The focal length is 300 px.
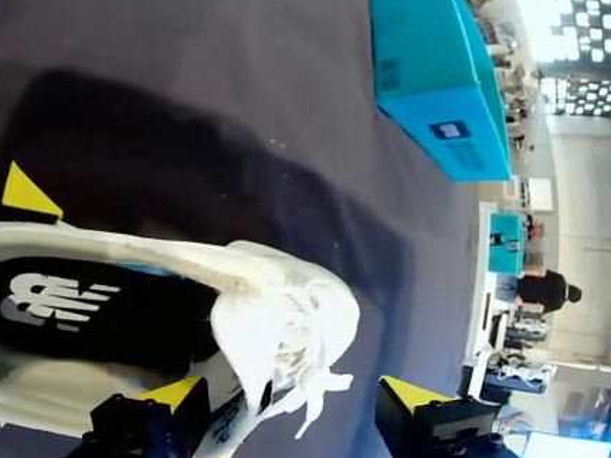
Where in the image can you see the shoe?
(275,306)

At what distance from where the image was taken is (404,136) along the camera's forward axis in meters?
0.423

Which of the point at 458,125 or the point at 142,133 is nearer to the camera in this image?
the point at 142,133

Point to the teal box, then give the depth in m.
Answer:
(438, 80), 0.303 m

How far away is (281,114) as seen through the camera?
0.816ft

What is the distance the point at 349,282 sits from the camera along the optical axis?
31.9 cm

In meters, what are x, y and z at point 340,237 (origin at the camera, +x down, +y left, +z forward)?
(0.008, -0.037, 0.307)

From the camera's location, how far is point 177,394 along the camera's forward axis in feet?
0.274

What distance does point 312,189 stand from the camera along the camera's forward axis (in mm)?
277

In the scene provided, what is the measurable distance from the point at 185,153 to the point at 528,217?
723.3 centimetres

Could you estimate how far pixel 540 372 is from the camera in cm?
254.7

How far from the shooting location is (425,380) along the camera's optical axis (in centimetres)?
54.0

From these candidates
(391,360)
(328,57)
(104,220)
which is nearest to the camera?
(104,220)

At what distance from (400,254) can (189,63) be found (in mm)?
350

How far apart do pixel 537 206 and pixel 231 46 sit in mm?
7247

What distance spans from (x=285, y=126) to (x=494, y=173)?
0.475 metres

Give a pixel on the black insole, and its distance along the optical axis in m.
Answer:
(64, 306), 0.101 m

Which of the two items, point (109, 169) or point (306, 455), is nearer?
point (109, 169)

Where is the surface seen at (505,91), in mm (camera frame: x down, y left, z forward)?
(-3648, -4964, 5689)

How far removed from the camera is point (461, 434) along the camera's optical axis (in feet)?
0.214
